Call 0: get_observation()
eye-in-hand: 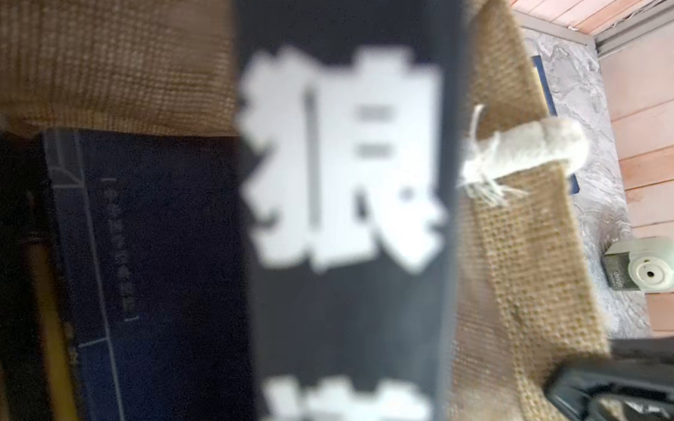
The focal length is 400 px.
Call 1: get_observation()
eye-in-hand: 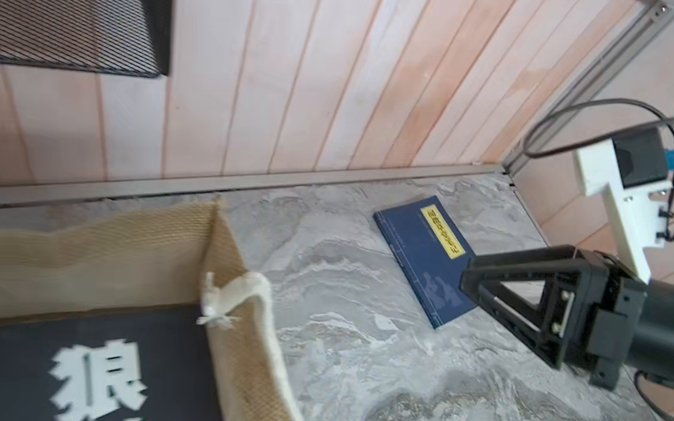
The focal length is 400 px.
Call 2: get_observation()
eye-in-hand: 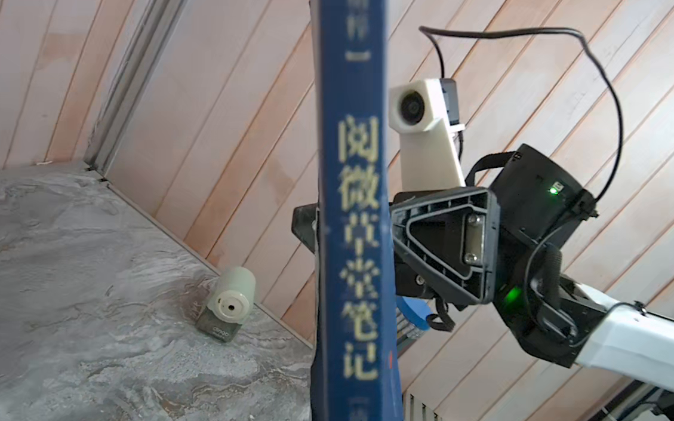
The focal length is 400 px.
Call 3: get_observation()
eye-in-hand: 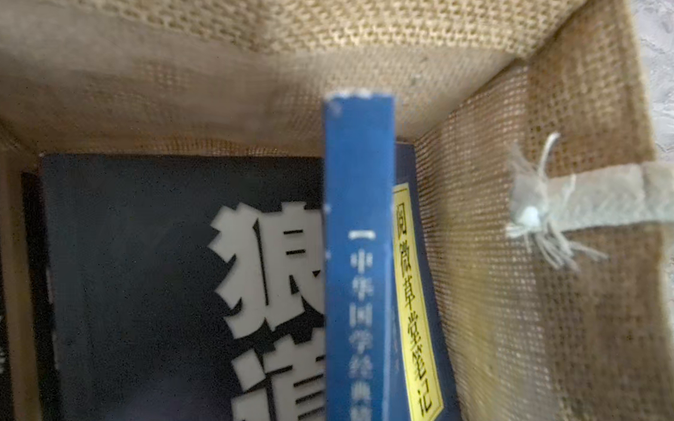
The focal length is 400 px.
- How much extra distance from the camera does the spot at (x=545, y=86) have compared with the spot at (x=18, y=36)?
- The spot at (x=545, y=86) sits 2.0cm further back.
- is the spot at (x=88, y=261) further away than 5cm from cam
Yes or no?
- Yes
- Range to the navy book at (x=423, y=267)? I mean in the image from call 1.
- 57.0cm, roughly.
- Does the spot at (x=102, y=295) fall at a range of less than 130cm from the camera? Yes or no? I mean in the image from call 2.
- Yes
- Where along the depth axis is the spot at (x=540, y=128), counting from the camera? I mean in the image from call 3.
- I'd say 10.9cm.
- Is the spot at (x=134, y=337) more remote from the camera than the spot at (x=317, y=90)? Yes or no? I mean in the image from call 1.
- No
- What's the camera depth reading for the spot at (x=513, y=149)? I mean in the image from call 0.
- It's 11.6cm away.
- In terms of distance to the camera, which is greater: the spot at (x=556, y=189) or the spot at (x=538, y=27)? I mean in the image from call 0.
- The spot at (x=538, y=27).
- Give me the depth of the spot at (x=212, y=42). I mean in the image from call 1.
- Somewhere near 42.3cm.
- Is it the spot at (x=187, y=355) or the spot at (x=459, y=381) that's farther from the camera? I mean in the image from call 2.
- That's the spot at (x=459, y=381).
